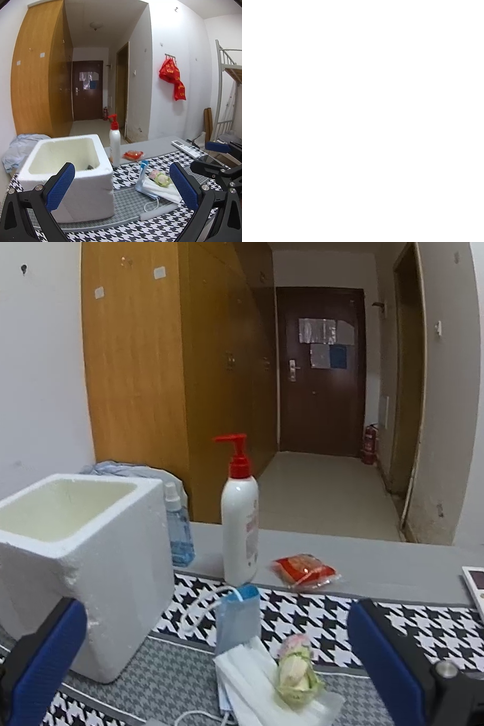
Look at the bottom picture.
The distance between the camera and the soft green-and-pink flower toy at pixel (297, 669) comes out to 0.244 m.
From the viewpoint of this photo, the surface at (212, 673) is 0.282 m away.
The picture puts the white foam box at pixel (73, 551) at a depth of 0.213 m.
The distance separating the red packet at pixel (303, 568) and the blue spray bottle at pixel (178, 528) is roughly 0.184 m.
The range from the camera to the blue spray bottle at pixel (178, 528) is 0.454 m.
